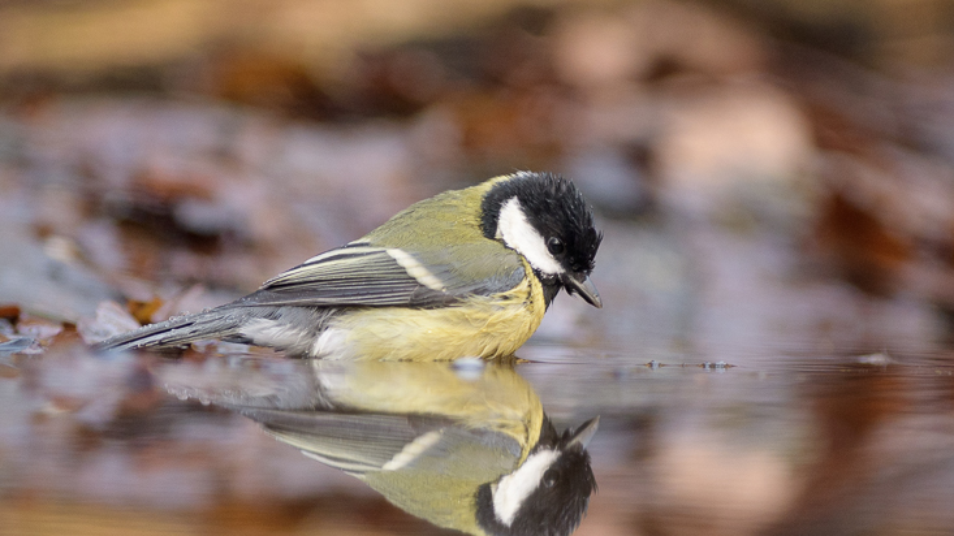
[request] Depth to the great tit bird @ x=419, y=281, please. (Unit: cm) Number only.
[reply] 50.6
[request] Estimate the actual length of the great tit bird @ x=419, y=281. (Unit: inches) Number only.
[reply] 5.1
